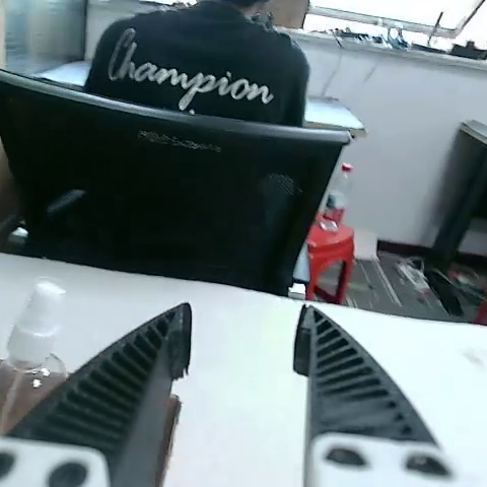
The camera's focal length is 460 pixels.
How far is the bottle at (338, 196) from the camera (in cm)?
141.4
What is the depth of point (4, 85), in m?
0.501
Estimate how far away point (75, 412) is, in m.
0.088
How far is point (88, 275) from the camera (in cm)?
49.1
